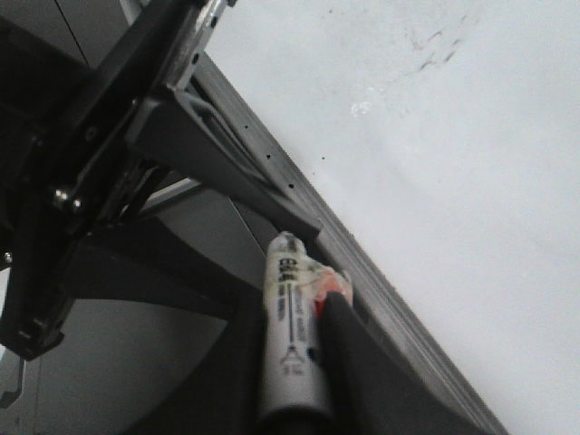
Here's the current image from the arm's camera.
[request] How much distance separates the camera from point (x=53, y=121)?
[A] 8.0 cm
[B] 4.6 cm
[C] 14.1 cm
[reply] [C] 14.1 cm
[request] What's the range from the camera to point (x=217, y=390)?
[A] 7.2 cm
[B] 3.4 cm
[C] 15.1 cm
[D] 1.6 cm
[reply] [A] 7.2 cm
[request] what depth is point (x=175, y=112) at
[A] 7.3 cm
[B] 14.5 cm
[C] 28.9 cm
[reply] [B] 14.5 cm
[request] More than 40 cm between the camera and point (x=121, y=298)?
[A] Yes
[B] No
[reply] [B] No
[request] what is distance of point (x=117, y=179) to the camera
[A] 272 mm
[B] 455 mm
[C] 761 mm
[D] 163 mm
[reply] [D] 163 mm
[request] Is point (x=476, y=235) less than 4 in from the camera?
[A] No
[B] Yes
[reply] [A] No
